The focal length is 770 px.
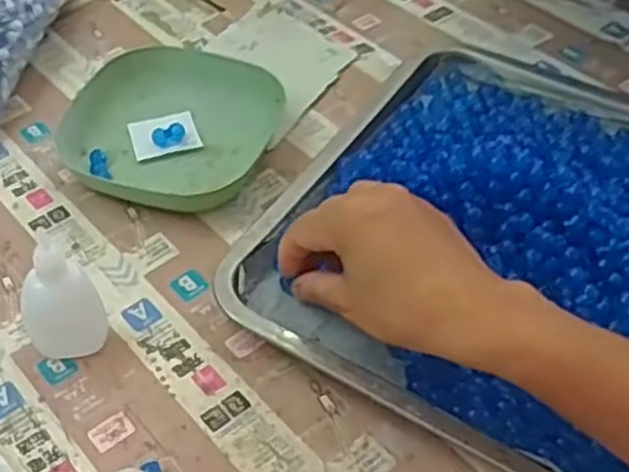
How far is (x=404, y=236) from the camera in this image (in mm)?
386

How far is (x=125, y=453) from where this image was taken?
1.293 ft

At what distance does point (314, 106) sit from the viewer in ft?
1.965

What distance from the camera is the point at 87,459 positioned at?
0.389 m

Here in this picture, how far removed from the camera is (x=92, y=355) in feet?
1.423

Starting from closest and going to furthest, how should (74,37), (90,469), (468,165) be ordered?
(90,469)
(468,165)
(74,37)

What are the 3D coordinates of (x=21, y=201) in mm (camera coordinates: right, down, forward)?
(-202, -25, 515)

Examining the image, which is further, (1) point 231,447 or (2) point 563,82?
(2) point 563,82

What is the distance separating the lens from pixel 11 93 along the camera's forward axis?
56.1cm

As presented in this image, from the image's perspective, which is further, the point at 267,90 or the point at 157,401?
the point at 267,90

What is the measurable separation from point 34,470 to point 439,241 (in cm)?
23.9

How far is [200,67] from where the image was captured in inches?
22.98

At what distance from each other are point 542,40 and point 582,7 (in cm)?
6.9

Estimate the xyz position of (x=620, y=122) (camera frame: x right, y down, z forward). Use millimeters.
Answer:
(206, -75, 579)

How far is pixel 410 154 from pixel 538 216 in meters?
0.088

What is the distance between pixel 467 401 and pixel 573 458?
0.187 feet

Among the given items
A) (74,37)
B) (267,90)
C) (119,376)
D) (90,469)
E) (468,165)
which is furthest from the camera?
(74,37)

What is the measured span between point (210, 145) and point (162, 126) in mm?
39

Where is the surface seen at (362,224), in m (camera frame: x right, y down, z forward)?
(0.023, -0.005, 0.393)

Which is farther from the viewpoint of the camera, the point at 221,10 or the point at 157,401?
the point at 221,10

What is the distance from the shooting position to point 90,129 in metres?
0.547

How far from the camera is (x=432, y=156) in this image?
0.511 meters

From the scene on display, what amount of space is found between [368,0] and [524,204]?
0.283 metres
